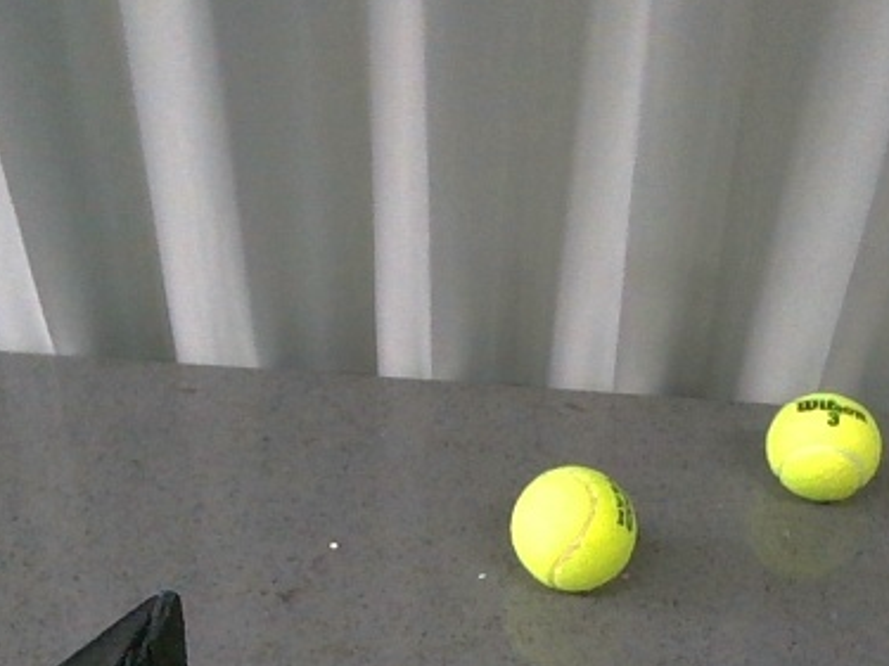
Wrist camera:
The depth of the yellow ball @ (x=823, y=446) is 576 mm.
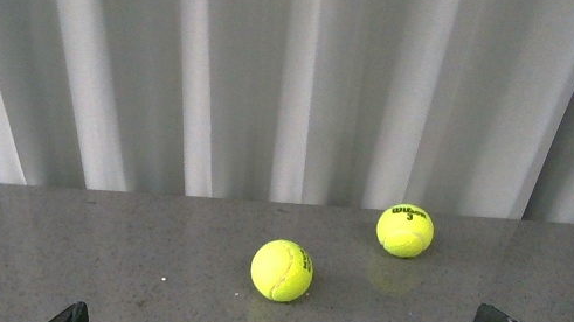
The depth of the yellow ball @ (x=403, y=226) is 578 mm.
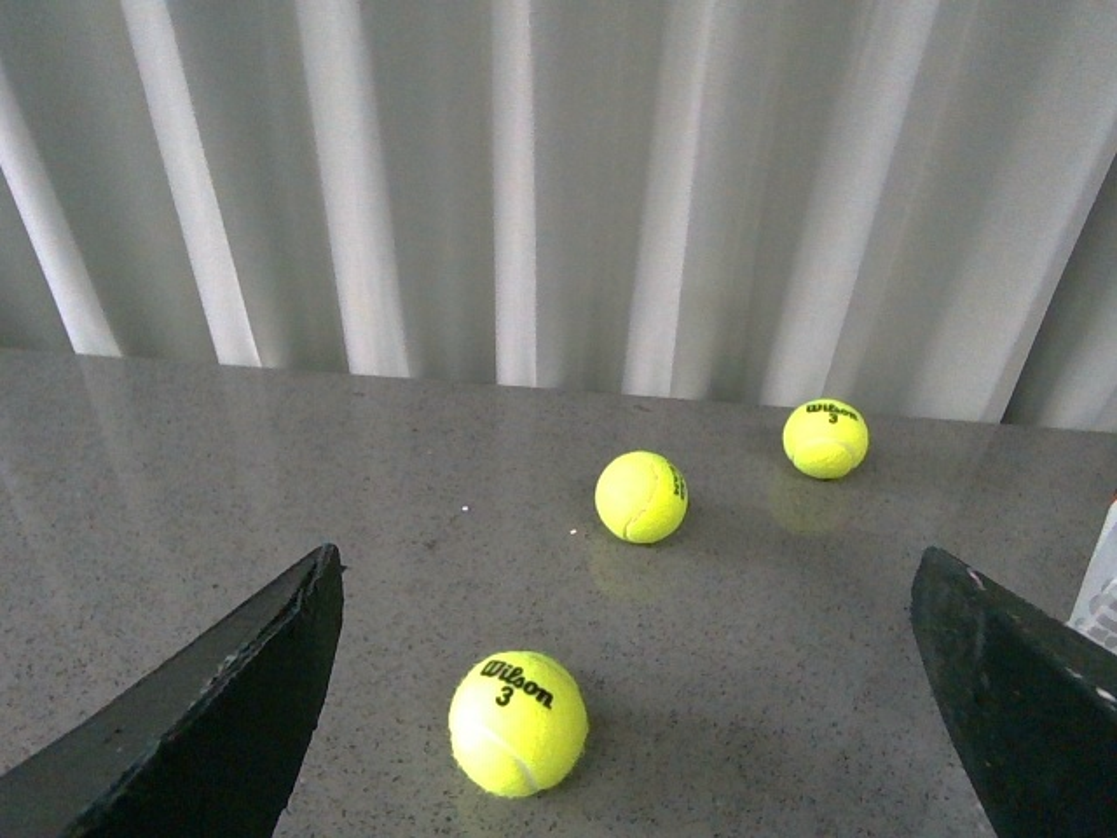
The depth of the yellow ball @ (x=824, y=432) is 577 mm.
